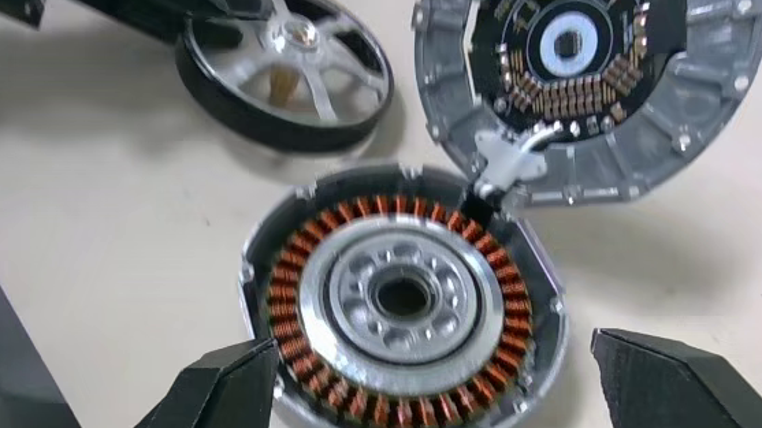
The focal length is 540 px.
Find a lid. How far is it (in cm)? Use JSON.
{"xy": [598, 67], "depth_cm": 14.8}
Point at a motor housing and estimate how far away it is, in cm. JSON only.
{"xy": [402, 308], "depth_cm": 15.7}
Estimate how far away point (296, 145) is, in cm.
19.0
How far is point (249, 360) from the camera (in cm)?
8.6
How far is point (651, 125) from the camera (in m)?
0.143
